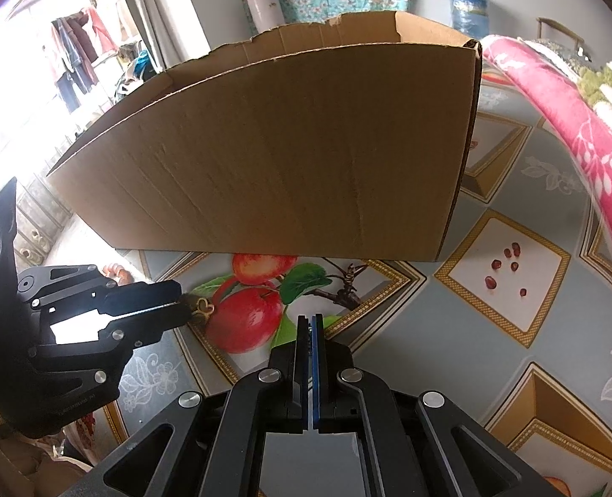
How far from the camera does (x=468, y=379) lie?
0.294 feet

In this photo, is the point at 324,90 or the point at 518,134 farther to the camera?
the point at 518,134

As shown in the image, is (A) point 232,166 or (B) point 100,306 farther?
(B) point 100,306

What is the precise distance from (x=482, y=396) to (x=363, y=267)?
0.093 m

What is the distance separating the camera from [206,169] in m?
0.102

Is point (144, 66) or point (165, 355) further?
point (144, 66)

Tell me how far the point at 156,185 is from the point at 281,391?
0.374 ft

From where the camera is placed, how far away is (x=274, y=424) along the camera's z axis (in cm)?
6.7

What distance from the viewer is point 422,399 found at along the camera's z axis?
2.57 inches

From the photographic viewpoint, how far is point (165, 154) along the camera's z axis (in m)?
0.097

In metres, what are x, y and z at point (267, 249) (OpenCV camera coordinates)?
(-0.023, 0.000, 0.153)

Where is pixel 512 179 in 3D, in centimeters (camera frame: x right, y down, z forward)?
(14.9, -5.2, 14.0)

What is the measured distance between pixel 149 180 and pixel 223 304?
0.083 m

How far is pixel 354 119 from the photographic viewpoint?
72mm

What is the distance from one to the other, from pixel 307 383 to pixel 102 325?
20.1cm

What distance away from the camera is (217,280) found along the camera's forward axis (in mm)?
161

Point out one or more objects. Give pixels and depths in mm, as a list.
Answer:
- cardboard box (290,161): 92 mm
- table (493,321): 100 mm

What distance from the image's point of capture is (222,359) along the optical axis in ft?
0.420
